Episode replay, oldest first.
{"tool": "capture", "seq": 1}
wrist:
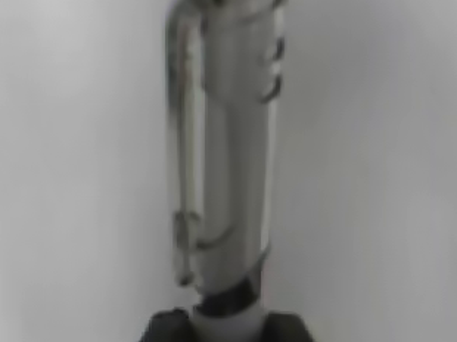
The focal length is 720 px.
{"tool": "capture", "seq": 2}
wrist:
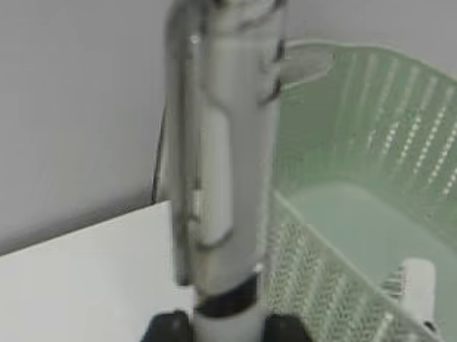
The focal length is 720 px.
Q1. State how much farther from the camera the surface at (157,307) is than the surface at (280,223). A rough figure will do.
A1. 6 cm.

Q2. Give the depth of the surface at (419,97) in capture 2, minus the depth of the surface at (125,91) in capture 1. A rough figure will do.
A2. 23 cm.

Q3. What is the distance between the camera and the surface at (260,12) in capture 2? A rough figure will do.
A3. 9 cm.

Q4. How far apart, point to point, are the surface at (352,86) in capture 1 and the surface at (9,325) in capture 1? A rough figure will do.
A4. 11 cm.

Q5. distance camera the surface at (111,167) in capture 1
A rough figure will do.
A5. 18 cm.

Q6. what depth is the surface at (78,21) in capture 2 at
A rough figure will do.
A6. 31 cm.

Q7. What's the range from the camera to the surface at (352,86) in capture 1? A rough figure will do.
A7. 18 cm.

